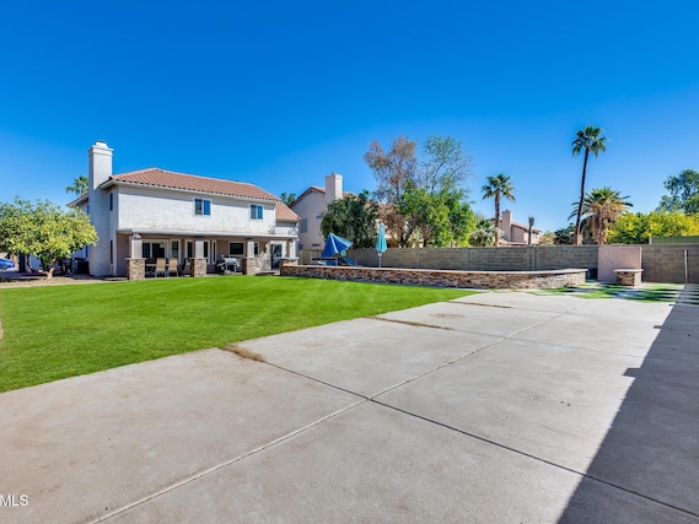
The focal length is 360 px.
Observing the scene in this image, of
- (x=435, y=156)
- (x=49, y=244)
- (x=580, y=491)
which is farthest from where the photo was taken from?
(x=435, y=156)

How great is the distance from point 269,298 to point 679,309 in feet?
37.5

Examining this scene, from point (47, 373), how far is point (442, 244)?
2724 cm

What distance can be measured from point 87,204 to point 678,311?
97.3ft

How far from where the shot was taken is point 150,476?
7.82 ft

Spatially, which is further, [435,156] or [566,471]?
[435,156]

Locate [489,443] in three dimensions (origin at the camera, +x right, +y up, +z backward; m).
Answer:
(1.12, -1.47, -2.97)

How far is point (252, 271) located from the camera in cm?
2400

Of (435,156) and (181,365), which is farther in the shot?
(435,156)

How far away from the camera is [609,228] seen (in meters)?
38.2

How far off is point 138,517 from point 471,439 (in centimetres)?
242

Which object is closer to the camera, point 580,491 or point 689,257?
point 580,491

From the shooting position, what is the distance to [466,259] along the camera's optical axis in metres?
24.1

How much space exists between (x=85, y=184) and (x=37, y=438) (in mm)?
52082

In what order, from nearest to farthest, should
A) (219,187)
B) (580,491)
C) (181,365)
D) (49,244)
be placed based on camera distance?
(580,491) < (181,365) < (49,244) < (219,187)

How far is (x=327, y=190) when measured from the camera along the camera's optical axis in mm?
32502

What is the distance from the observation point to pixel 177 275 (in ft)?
70.3

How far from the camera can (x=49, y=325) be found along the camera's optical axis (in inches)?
281

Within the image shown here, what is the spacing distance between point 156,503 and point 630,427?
3.80m

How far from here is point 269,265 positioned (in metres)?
26.2

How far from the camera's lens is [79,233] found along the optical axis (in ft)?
59.4

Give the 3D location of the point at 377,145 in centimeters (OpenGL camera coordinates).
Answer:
(232, 982, -3053)

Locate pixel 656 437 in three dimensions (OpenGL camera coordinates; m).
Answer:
(2.53, -1.45, -3.11)
